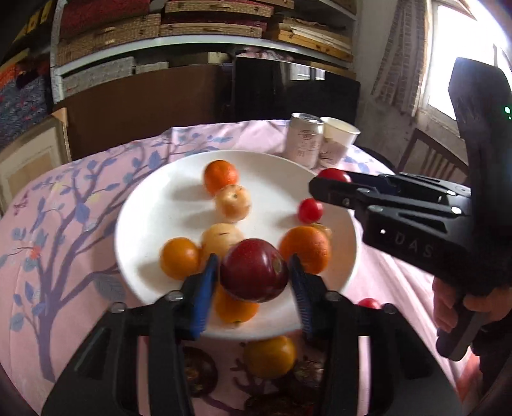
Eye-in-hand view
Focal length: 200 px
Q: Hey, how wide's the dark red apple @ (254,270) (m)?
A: 0.037 m.
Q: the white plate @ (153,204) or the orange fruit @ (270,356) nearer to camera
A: The orange fruit.
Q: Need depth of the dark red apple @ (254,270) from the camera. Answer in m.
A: 0.098 m.
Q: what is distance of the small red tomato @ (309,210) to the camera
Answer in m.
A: 0.218 m.
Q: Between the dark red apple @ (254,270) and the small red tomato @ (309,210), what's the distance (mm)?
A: 140 mm.
